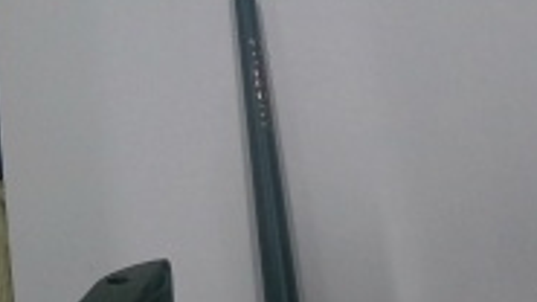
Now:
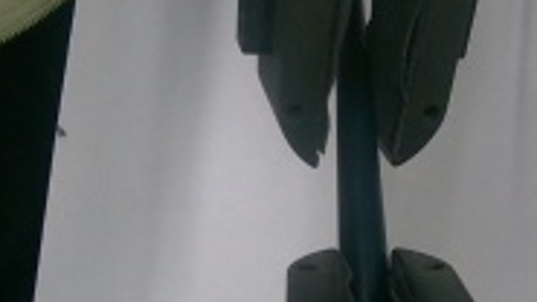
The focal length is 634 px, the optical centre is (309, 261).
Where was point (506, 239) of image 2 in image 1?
out of view
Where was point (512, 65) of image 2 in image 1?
out of view
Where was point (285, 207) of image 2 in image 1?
out of view
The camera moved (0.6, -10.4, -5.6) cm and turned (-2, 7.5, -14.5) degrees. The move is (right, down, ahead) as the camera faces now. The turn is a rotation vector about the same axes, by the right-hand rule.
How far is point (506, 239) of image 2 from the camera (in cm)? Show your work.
In image 1: out of view, so can't triangulate
Estimated depth ≈ 22.1 cm
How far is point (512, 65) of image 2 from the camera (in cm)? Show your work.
In image 1: out of view, so can't triangulate
Estimated depth ≈ 22.4 cm
